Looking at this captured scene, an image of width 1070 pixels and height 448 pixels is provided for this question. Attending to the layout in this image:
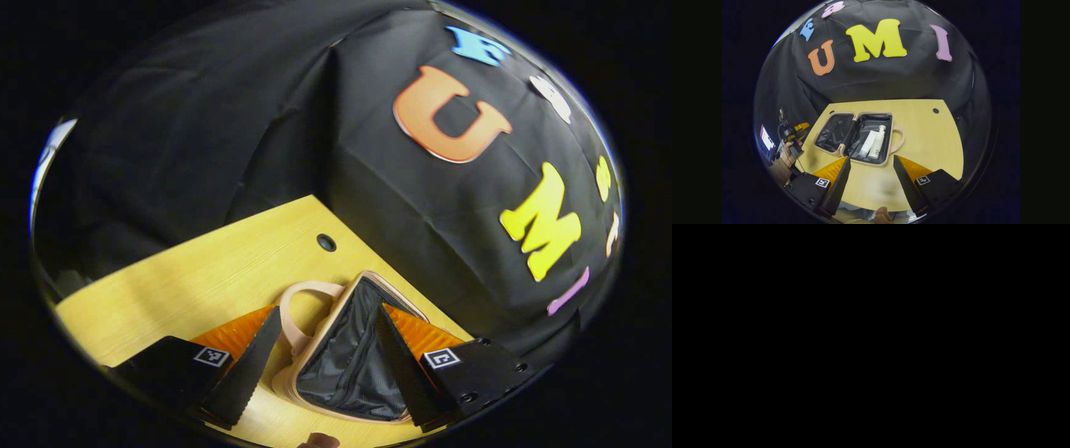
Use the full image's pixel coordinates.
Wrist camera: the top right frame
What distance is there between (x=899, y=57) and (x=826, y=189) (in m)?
0.746

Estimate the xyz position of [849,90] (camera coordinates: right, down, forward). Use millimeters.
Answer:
(-173, -298, 828)

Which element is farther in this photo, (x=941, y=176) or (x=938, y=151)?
(x=938, y=151)

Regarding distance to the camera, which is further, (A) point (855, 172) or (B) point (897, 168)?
(A) point (855, 172)

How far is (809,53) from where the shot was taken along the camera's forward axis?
582 millimetres

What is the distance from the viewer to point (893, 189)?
1.093 feet

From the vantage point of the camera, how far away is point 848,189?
0.367m

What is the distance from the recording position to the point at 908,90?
711 millimetres

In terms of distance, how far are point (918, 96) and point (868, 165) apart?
672 millimetres

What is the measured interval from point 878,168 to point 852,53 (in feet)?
2.672

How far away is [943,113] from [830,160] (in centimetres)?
79.6

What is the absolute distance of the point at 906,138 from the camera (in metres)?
0.517

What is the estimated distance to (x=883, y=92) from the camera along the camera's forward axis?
77.5 cm

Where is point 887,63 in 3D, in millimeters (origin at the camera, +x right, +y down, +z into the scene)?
(122, -444, 582)

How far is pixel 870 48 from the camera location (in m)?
0.507

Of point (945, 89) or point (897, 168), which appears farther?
point (945, 89)

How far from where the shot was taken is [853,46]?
50.7cm
